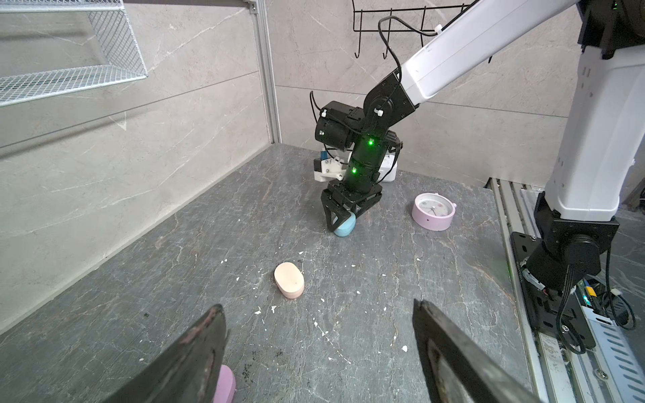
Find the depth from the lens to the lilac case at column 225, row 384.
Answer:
27.4 cm
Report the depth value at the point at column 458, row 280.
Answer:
39.9 cm
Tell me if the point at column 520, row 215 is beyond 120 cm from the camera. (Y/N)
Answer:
N
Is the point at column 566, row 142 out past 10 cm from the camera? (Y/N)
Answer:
Y
